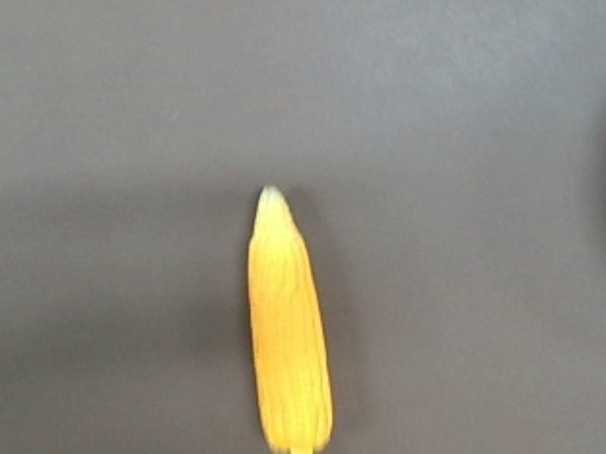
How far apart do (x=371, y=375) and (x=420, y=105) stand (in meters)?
0.195

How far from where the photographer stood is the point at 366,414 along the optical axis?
548mm

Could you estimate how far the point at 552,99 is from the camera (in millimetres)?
503

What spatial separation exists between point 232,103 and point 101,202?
0.116 meters

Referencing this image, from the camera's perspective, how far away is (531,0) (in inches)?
19.43

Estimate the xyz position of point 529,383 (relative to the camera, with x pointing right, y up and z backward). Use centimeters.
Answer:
(16.3, -11.2, -53.7)

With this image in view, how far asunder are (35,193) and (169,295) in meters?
0.119

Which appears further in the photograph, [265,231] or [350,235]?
[350,235]

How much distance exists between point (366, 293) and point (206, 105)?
0.565ft

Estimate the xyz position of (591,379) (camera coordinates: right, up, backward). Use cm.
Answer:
(20.7, -10.9, -53.3)

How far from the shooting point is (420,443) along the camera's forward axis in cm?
54.9

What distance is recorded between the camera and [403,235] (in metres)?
0.525

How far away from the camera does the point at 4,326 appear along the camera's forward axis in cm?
55.3

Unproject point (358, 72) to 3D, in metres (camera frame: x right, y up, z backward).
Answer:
(0.038, 0.105, -0.508)

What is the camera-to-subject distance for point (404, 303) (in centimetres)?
53.3

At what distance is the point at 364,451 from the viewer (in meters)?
0.553

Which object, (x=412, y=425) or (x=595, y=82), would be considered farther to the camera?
(x=412, y=425)

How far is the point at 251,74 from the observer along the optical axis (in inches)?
20.18

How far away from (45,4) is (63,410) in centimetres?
29.2

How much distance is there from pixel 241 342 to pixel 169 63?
20.3 centimetres
